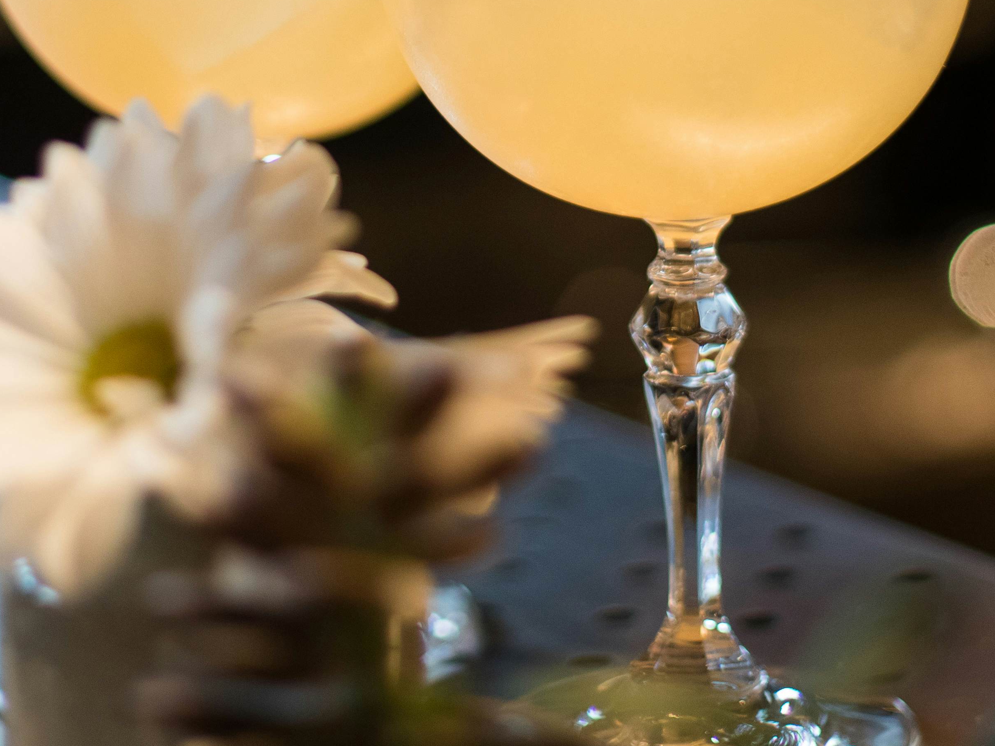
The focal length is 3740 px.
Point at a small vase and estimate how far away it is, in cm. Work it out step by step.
Location: (144, 638)
Edge pixels: (0, 671), (466, 605)
Apparent size = sqrt((466 - 0)^2 + (671 - 605)^2) = 471 px
Actual size ≈ 8.0 cm
Distance = focal length * actual size / apparent size = 3740 * 8.0 / 471 = 63.5 cm
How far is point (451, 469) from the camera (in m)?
0.499
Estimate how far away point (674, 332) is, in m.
0.653
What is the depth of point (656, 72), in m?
0.630
